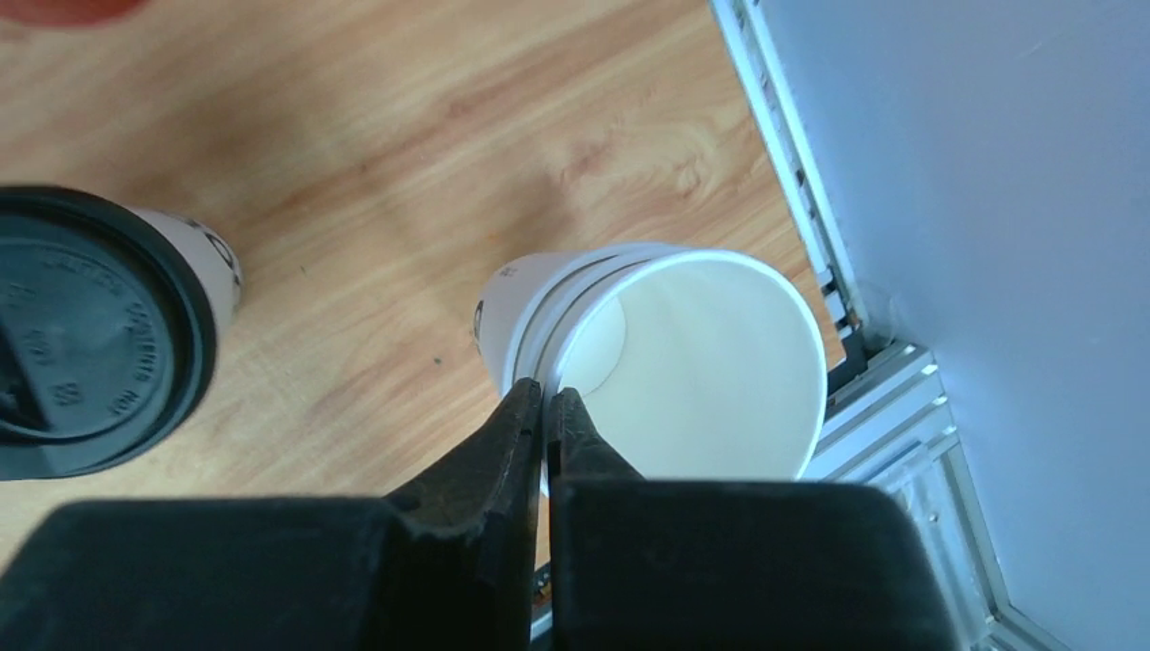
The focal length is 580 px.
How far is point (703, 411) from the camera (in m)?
0.206
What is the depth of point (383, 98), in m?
0.279
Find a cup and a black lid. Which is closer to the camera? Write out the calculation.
Cup: at (665, 326), depth ≈ 22.6 cm
Black lid: at (106, 311), depth ≈ 16.6 cm
Compare the depths: 16.6 < 22.6
Closer: black lid
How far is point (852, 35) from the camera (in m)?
0.314
